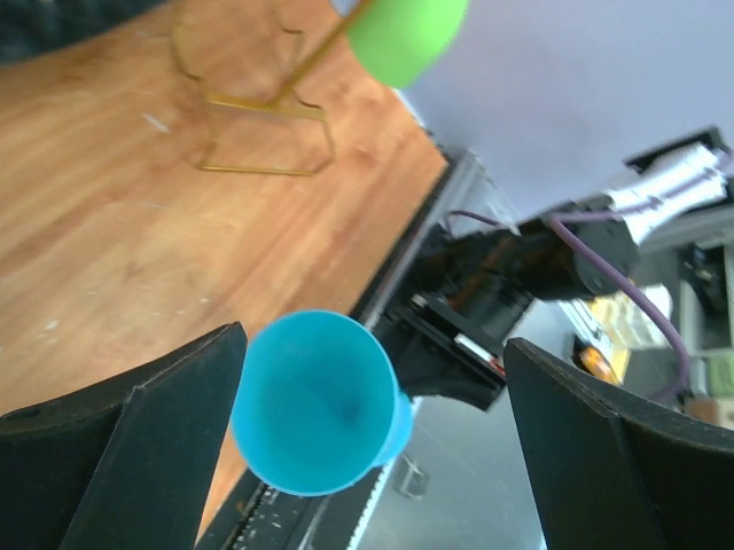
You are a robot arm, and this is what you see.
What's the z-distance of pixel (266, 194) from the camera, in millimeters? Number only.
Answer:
519
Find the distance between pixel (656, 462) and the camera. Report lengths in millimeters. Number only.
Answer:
67
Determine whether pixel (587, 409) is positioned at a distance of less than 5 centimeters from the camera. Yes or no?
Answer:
No
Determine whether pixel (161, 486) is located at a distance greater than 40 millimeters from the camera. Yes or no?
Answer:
Yes
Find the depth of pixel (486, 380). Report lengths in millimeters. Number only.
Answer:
338
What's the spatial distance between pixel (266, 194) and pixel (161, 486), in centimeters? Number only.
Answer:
45.6
